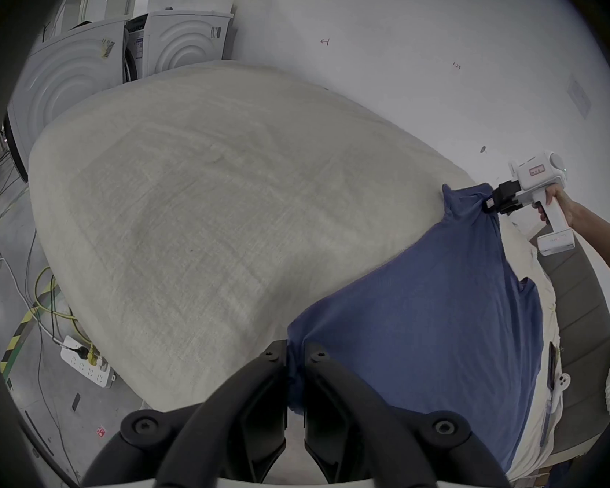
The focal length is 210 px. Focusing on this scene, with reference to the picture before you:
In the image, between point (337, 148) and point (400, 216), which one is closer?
point (400, 216)

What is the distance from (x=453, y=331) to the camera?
21.5cm

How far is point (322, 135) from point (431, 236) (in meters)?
0.294

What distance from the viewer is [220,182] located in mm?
239

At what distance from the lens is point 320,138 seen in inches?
15.51

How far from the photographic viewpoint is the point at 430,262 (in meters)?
0.268

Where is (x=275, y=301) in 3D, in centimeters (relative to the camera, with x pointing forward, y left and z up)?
(17.6, 2.6, -5.0)

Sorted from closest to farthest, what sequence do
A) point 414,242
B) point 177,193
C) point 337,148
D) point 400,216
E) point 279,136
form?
point 177,193 → point 414,242 → point 400,216 → point 279,136 → point 337,148

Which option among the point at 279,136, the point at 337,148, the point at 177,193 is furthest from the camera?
the point at 337,148

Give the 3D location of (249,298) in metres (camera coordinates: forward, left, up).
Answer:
(0.170, 0.047, -0.047)

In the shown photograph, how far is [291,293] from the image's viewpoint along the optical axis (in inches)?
7.27

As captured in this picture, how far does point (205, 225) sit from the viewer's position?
7.74 inches

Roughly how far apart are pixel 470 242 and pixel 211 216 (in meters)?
0.460

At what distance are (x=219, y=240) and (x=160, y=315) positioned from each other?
0.296 feet

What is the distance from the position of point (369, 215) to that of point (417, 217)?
0.381ft

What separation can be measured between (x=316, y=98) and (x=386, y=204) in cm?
55.7

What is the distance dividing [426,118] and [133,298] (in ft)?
4.035

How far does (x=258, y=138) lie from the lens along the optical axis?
0.326m

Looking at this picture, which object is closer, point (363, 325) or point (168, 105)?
point (363, 325)

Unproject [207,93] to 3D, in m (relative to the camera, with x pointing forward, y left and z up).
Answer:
(0.421, 0.255, 0.408)

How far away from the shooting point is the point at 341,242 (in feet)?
0.792

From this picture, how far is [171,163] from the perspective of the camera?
235 millimetres

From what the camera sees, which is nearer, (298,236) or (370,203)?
(298,236)
